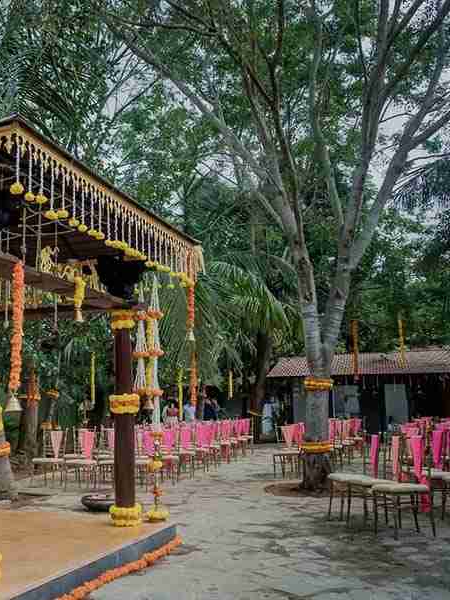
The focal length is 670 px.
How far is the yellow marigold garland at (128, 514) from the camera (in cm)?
728.9
